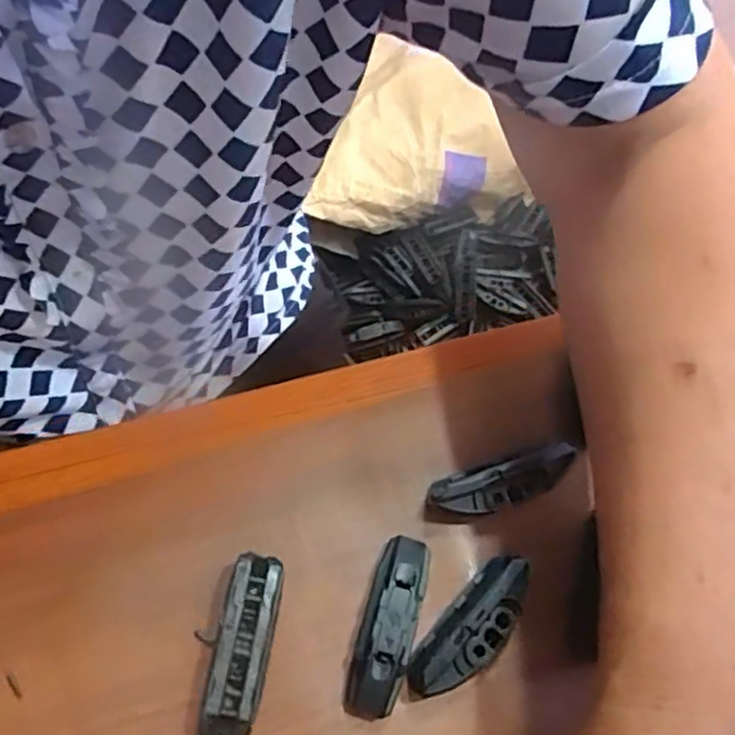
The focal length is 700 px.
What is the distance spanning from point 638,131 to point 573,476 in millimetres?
164

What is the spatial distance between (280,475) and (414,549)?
0.231 ft

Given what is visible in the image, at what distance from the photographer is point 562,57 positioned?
233 mm

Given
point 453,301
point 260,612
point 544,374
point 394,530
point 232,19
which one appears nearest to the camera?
point 232,19

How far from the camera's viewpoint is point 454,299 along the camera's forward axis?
76.1 centimetres

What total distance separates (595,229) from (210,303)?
191 millimetres

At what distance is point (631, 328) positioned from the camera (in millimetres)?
252

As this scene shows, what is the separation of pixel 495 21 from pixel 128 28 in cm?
12.7

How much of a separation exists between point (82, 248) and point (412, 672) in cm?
23.8

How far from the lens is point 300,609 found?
306 mm

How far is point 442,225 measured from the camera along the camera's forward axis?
2.611 ft

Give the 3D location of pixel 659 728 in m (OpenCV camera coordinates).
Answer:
(0.090, 0.112, 0.223)

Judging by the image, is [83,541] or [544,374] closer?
[83,541]

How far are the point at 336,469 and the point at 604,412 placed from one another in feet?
0.415

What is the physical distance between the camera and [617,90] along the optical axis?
0.238 metres

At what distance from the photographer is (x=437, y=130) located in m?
0.776

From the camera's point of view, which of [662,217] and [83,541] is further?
[83,541]

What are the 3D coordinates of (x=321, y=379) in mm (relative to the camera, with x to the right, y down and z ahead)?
(-24, 6, 352)

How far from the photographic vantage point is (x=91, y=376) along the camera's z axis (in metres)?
0.376

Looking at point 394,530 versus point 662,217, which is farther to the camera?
point 394,530

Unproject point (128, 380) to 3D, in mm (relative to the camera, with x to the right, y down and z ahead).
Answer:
(-136, 7, 389)

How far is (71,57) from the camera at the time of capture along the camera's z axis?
8.71 inches

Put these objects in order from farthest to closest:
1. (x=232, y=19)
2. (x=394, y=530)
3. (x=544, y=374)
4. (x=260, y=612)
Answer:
(x=544, y=374)
(x=394, y=530)
(x=260, y=612)
(x=232, y=19)
